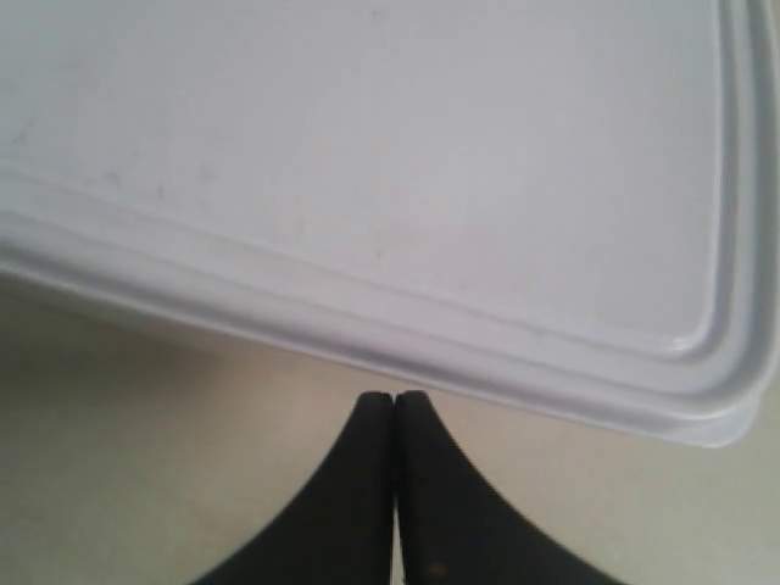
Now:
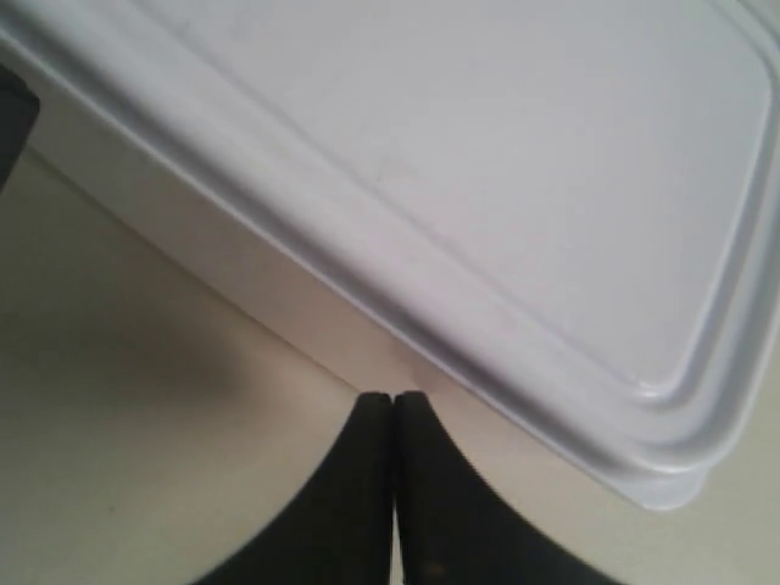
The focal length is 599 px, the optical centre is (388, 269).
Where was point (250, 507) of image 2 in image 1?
[312, 356]
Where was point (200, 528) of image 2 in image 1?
[272, 373]
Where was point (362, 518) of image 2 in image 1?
on the gripper
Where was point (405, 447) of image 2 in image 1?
on the gripper
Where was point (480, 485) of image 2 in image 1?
on the gripper
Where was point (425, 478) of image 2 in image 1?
on the gripper
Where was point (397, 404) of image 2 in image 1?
on the gripper
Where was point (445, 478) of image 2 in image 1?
on the gripper
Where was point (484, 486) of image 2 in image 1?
on the gripper
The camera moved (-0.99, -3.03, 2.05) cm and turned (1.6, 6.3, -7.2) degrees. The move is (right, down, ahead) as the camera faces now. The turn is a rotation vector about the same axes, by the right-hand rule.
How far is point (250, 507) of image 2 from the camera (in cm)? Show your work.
Match in image 1: (312, 356)
Lens distortion: small
With the camera's turn undone = (312, 356) rotated by (-1.6, -6.3, 7.2) degrees = (232, 360)
Parallax in y = 360 - 507 = -147 px
Pixels from centre = 360 - 269 = 91 px
Depth = (focal length * move down - pixels from centre * move ahead) / parallax = (599 * (-3.03) - 91 * 2.05) / (-147) = (-1814.97 - 186.55) / (-147) = -2001.52 / (-147) = 13.6 cm
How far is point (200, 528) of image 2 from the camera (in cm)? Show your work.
Match in image 1: (272, 373)
Lens distortion: small
With the camera's turn undone = (272, 373) rotated by (-1.6, -6.3, 7.2) degrees = (187, 373)
Parallax in y = 373 - 528 = -155 px
Pixels from centre = 373 - 269 = 104 px
Depth = (focal length * move down - pixels from centre * move ahead) / parallax = (599 * (-3.03) - 104 * 2.05) / (-155) = (-1814.97 - 213.2) / (-155) = -2028.17 / (-155) = 13.1 cm
